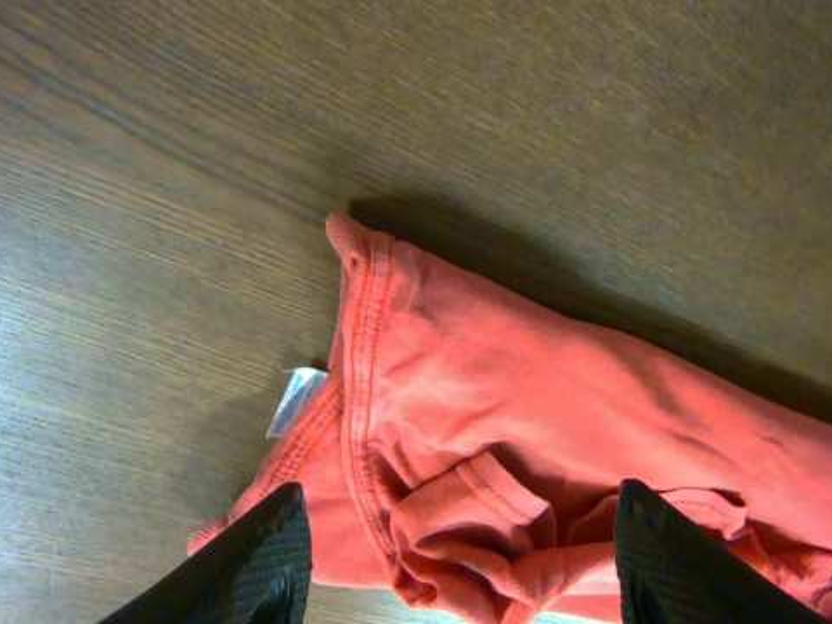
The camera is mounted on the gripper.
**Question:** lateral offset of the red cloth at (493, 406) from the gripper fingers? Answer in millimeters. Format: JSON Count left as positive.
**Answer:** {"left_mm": -11}

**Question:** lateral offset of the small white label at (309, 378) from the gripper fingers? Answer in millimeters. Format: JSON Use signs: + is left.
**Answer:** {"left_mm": 61}

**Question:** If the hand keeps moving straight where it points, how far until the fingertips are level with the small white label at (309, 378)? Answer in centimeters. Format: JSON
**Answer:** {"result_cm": 11.6}

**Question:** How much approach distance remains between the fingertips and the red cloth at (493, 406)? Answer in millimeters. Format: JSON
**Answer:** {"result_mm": 105}

